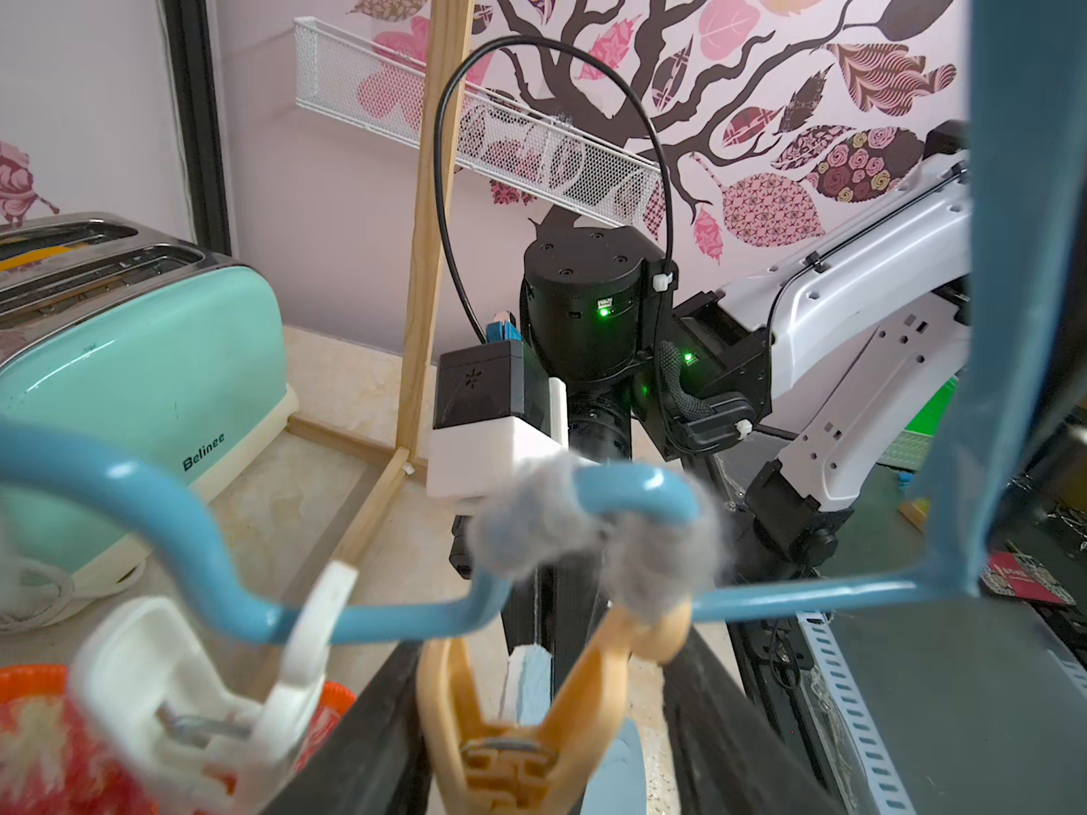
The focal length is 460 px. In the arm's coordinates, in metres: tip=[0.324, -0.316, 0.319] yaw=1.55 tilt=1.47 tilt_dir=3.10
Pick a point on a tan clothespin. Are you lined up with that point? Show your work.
Tan clothespin: at (506, 768)
Where the gripper would land if it went straight down: below the picture
Error right in the picture ≈ -0.008 m
Error up in the picture ≈ -0.021 m (measured parallel to the ground, though from here the point appears above the landing spot)
Picture right, in the arm's axes = (cos(yaw), sin(yaw)) = (cos(1.55), sin(1.55)) = (0.021, 1.000)
Picture up, in the arm's axes = (-sin(yaw), cos(yaw)) = (-1.000, 0.021)
Move = error right × picture right + error up × picture up = -0.008 × (0.021, 1.000) + (-0.021) × (-1.000, 0.021) = (0.021, -0.008) m
Target = tip + move = (0.324, -0.316) + (0.021, -0.008) = (0.345, -0.324) m
Length of the move = √(0.021² + (-0.008)²) = 0.022 m
Lined up (within 0.02 m)? 0.022 ≥ 0.02, so no
